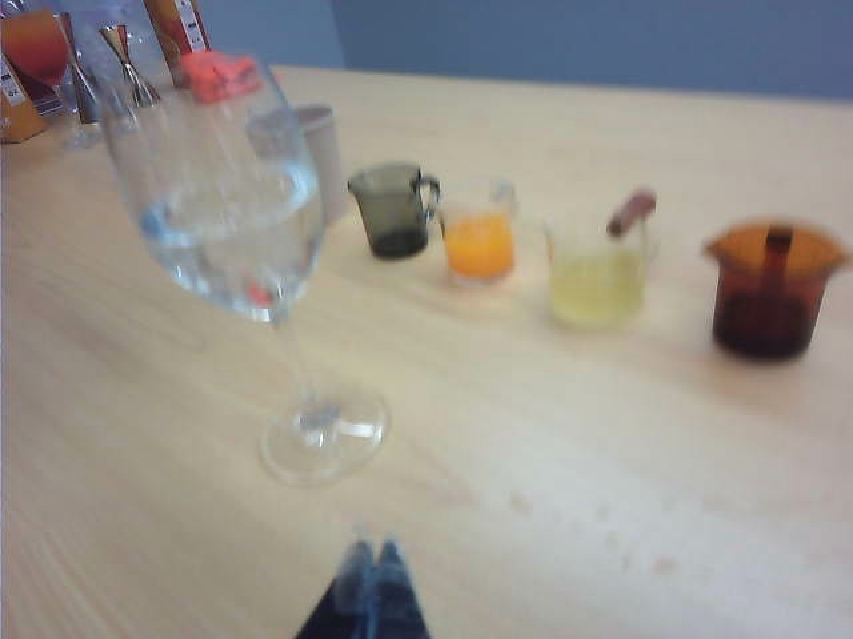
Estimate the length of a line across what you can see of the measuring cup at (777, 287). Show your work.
True size ~ 7.4 cm
Edges: (775, 223), (781, 357)
Apparent size = sqrt((781 - 775)**2 + (357 - 223)**2) = 134 px
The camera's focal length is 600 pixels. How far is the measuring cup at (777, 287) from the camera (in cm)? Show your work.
Depth = focal length * true size / apparent size = 600 * 7.4 / 134 = 33.1 cm
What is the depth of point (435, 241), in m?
0.503
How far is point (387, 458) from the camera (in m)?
0.321
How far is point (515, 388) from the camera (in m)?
0.349
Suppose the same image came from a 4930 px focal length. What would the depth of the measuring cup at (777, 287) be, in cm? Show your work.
Depth = focal length * true size / apparent size = 4930 * 7.4 / 134 = 272.3 cm
